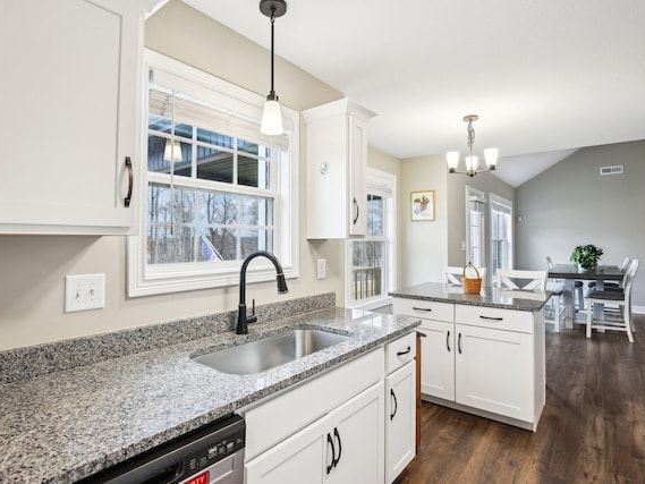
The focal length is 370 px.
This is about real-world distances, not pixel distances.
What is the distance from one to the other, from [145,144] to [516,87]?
2.53 metres

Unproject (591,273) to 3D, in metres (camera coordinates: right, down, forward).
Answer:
(3.63, 0.43, 5.07)

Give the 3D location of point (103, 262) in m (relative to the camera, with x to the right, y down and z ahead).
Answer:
(-0.81, 0.08, 1.33)

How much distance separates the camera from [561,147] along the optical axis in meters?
4.35

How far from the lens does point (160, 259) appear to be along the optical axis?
1.62 m

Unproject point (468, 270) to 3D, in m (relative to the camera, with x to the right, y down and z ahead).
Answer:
(1.19, 0.23, 3.03)

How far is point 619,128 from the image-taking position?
11.9 ft

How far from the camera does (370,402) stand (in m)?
1.59

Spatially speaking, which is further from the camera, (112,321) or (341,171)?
(341,171)

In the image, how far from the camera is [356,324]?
1.84m

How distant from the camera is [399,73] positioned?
7.99ft

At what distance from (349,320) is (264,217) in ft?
2.50

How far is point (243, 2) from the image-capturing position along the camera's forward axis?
1.68m

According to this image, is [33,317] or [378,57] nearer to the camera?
[33,317]

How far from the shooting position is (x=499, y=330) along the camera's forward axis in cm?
254

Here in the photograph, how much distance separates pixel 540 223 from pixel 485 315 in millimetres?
6552

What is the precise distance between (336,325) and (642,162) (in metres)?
7.65

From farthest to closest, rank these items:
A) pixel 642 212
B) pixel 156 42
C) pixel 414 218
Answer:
pixel 642 212 > pixel 414 218 > pixel 156 42

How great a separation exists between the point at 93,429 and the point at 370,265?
362cm

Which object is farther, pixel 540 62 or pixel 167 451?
pixel 540 62

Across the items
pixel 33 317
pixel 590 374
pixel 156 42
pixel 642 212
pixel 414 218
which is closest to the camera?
pixel 33 317

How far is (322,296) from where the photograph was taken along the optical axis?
2290 millimetres

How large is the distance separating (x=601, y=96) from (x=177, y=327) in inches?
133
